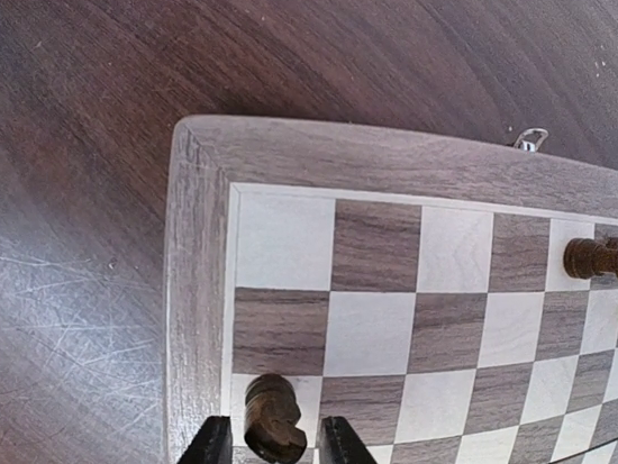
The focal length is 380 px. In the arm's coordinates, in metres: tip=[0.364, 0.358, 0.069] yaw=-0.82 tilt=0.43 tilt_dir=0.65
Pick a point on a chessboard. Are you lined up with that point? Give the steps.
Chessboard: at (423, 318)
Where the gripper would land: (275, 435)
Gap right in the image: about 0.054 m
Gap up in the image: about 0.024 m
Image right, in the arm's axes = (cos(yaw), sin(yaw)) = (cos(-0.82), sin(-0.82)) = (0.682, -0.731)
Image up, in the arm's axes = (-sin(yaw), cos(yaw)) = (0.731, 0.682)
Move = gap right * image right + gap up * image up = 0.054 * (0.682, -0.731) + 0.024 * (0.731, 0.682) = (0.054, -0.023) m
Target = tip + move = (0.364, 0.358) + (0.054, -0.023) = (0.418, 0.335) m
Length of the move = sqrt(0.054^2 + (-0.023)^2) = 0.059 m
Lined up (within 0.02 m)? 0.059 >= 0.02, so no
